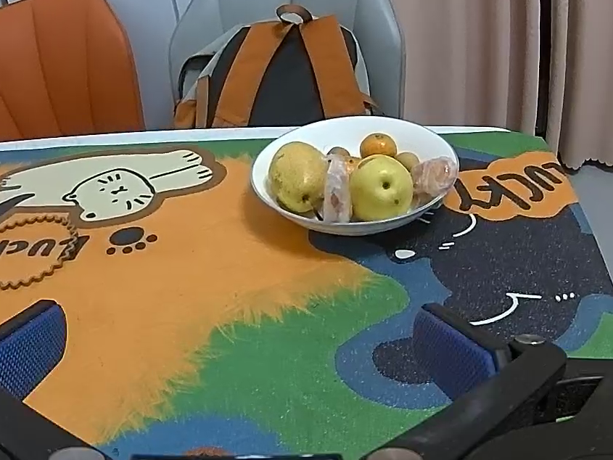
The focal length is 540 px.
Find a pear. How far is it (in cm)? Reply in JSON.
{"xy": [295, 166], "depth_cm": 49.5}
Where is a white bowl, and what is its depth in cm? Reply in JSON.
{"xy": [348, 130], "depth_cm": 59.7}
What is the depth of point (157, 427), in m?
0.342
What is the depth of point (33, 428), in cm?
6.2
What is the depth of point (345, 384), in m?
0.349
